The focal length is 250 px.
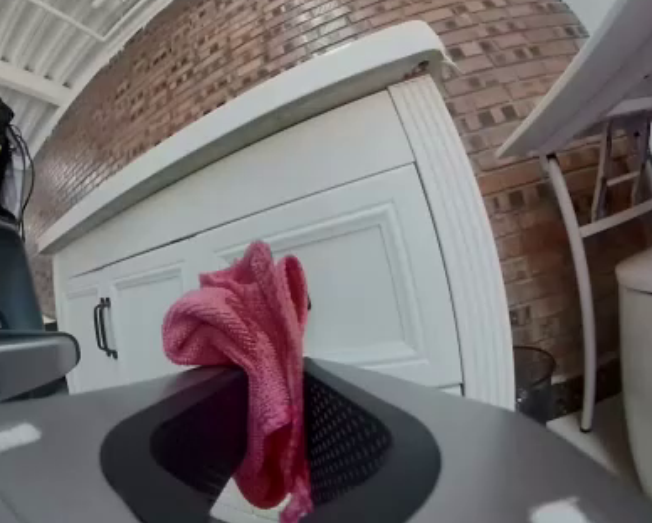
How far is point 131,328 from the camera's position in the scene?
381 mm

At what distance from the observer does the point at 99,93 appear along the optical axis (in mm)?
1238

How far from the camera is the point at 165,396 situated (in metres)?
0.06

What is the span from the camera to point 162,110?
0.99 metres

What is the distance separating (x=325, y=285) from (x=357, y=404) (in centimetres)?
20.6

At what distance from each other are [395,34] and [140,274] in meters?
0.51

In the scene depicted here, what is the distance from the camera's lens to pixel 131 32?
1154 mm

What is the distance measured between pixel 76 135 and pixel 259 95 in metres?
2.39

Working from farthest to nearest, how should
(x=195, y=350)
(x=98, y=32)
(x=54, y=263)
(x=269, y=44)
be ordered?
(x=98, y=32)
(x=269, y=44)
(x=54, y=263)
(x=195, y=350)

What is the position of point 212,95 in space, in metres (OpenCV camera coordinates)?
(-0.478, -0.726, 0.894)

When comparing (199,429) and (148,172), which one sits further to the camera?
(148,172)

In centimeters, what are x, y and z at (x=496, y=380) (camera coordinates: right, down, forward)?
(16.6, 11.5, 21.9)

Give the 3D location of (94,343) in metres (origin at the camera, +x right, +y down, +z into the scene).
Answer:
(-0.516, 0.206, 0.430)

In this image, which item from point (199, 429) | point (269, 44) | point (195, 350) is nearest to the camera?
point (199, 429)

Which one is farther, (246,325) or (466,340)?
(466,340)

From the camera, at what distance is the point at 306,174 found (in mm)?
276

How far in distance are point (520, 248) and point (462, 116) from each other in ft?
1.34

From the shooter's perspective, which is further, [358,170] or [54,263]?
[54,263]

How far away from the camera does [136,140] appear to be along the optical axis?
1.05 metres

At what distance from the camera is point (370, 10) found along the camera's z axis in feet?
2.30

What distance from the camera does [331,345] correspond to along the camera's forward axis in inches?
10.70

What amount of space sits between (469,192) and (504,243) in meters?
0.56

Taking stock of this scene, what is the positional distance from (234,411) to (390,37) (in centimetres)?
33.0
